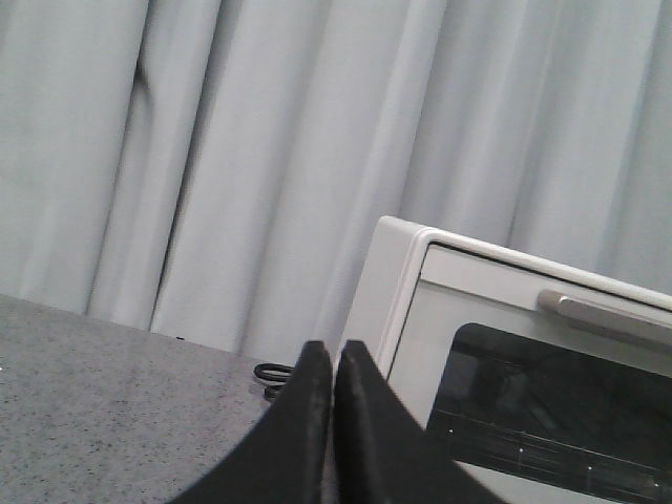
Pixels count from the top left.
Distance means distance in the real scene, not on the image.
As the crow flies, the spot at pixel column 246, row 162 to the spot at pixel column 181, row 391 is 0.260 metres.
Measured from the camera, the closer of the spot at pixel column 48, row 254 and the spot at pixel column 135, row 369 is the spot at pixel column 135, row 369.
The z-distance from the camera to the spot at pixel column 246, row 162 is 0.600 metres.
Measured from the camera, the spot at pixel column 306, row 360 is 0.100 metres away.
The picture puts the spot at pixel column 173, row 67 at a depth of 0.586 metres.
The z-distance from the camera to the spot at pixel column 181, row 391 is 0.481 metres.
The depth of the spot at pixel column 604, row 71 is 0.629 metres.
